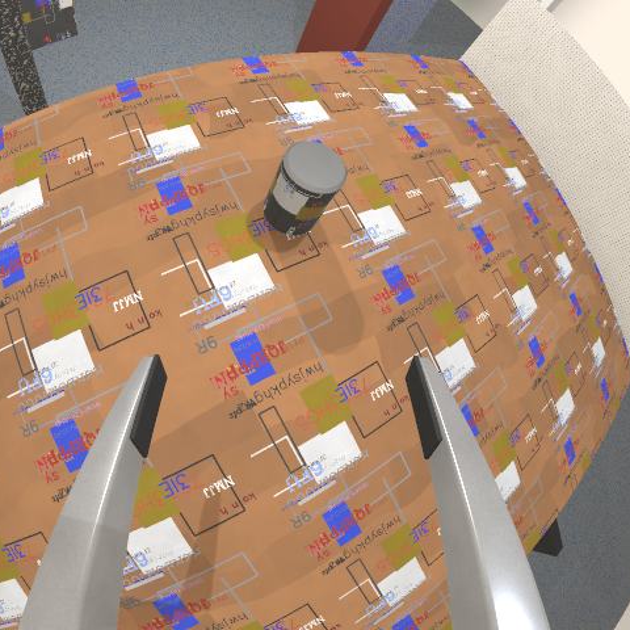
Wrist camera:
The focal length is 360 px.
How far would the fingers have to move in a straight line to touch the can in centimetres? Answer in JSON.
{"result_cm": 26.4}
Which way, and how far, should the hand shift sideways to be centered on the surface at (247, 240) in centimetres? Answer in JSON. Use signs: + is left.
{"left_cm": 4.9}
7 centimeters forward along the gripper axis — would that still leave it short of the surface at (376, 436)? Answer in JSON.
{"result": true}
